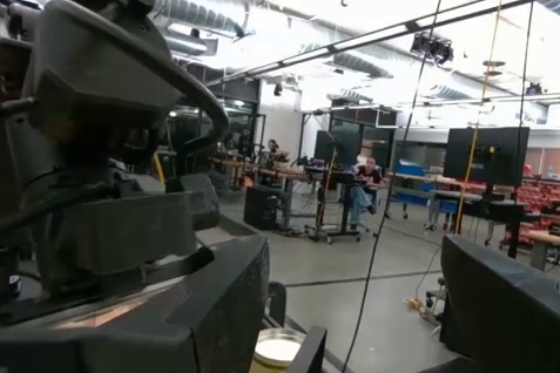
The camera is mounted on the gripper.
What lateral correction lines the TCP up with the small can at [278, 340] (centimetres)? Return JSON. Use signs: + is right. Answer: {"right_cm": -6.2}
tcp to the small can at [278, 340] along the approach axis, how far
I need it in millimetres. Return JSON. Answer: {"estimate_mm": 228}
